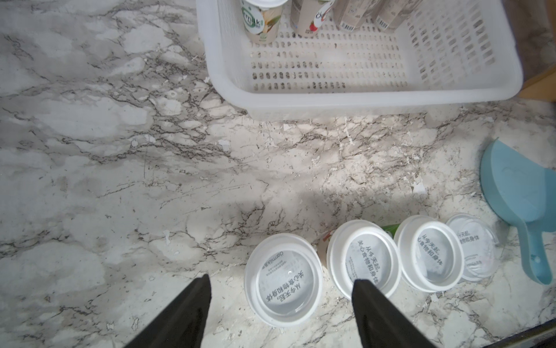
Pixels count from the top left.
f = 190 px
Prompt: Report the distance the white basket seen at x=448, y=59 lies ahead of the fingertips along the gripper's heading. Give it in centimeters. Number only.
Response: 23.5

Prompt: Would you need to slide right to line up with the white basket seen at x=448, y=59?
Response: Yes

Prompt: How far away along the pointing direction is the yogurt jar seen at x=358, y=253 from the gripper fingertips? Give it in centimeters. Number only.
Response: 7.0

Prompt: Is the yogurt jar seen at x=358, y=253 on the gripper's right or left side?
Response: right

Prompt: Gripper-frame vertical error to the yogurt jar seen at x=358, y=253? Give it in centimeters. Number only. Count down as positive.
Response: 5.3

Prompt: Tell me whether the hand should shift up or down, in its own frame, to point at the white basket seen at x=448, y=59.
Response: up

